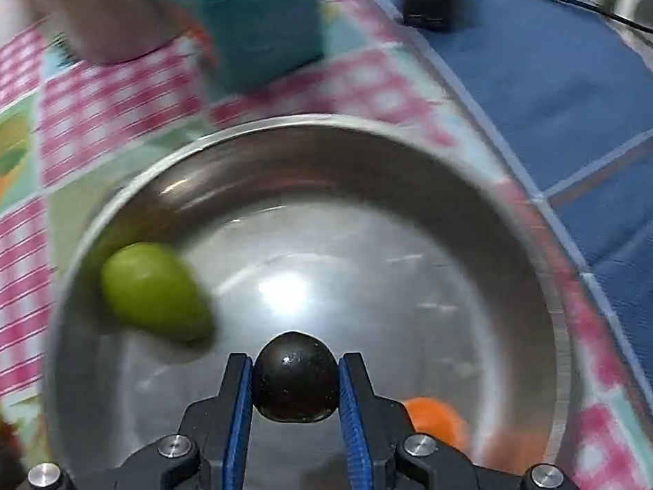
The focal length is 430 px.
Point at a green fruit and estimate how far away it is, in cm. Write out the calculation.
Position in the image: (147, 285)
Endpoints: (126, 247), (179, 341)
Span in pixels = sqrt((179 - 126)**2 + (341 - 247)**2) = 108 px
Physical span ~ 4.9 cm
Depth = focal length * physical span / span in pixels = 430 * 4.9 / 108 = 19.5 cm
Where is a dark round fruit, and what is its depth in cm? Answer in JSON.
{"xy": [293, 370], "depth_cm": 11.0}
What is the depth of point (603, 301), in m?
0.176
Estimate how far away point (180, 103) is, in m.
0.258
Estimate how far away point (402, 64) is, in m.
0.247
